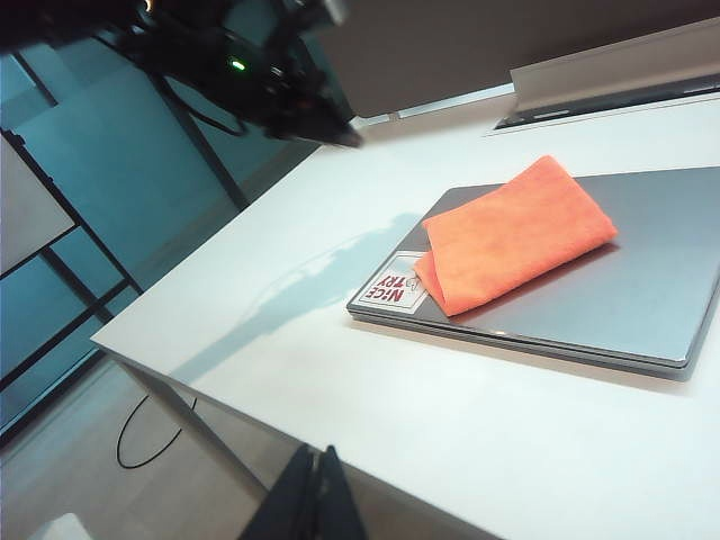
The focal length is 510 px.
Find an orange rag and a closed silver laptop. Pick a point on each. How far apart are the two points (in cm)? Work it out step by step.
Orange rag: pixel (518, 231), depth ≈ 48.7 cm
Closed silver laptop: pixel (630, 259), depth ≈ 40.9 cm
Difference in the image plane ≈ 7.2 cm
Depth difference = 48.7 - 40.9 = 7.8 cm
Distance = √(difference in the image plane² + depth difference²) = √(7.2² + 7.8²) = 10.6 cm
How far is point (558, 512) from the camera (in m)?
0.30
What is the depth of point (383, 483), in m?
0.38
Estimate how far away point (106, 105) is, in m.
2.86
